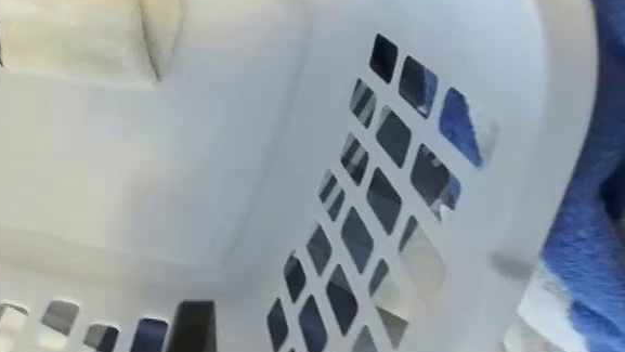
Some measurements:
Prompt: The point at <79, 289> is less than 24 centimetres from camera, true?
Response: no

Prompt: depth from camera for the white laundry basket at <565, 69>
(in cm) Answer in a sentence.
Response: It's 28.5 centimetres away.

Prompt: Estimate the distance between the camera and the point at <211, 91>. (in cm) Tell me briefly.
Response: Approximately 53.5 centimetres.

